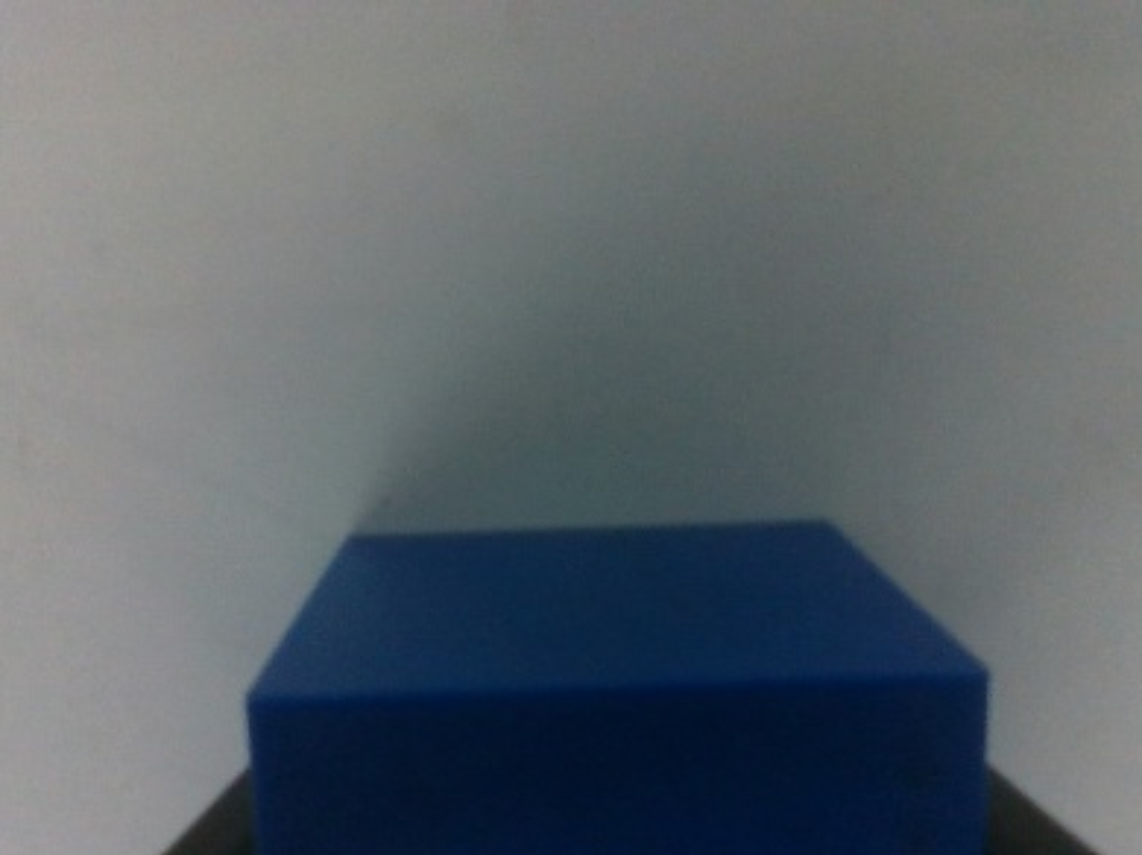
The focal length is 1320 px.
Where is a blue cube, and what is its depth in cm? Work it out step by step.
Location: (616, 736)
Endpoints: (256, 789), (982, 789)
Span in the image = 982 − 256 = 726 px
Real span ≈ 5.4 cm
Depth = focal length × real span / span in the image = 1320 × 5.4 / 726 = 9.8 cm
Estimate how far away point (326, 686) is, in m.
0.10
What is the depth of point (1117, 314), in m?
0.14
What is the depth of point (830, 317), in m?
0.14
